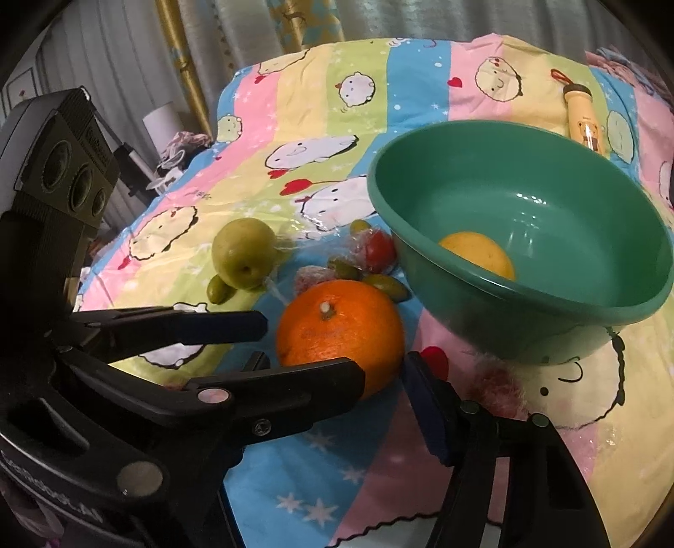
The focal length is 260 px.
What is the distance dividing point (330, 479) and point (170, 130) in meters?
1.289

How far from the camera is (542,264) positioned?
0.152 metres

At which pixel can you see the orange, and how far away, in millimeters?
(339, 329), 103 millimeters

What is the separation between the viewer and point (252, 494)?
0.097 meters

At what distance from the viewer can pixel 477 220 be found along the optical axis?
19.5 cm

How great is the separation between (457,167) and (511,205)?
0.061 meters

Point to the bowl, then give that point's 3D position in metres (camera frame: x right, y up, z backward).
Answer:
(547, 304), at (0.067, -0.005, -0.061)

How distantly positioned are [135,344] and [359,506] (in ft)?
0.417

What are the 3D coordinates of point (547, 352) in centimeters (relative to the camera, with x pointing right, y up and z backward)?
(10.1, -3.0, -9.0)

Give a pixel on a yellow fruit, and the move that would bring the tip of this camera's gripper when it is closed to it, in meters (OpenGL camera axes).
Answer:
(478, 252), offset (0.070, 0.054, 0.014)

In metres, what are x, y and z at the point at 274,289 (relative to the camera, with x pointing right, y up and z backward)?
(-0.047, -0.001, -0.198)

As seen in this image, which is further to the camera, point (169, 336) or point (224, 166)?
point (224, 166)

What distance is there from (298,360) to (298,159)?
0.369 meters

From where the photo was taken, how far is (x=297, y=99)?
44.7cm

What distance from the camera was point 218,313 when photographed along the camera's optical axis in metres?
0.134

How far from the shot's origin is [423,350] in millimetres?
138

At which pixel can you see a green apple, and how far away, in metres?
(242, 250), 0.179 metres

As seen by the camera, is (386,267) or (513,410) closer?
(513,410)

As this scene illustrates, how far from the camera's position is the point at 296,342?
105mm

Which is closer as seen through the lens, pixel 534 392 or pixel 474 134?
pixel 534 392

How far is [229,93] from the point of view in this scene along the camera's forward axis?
481 mm
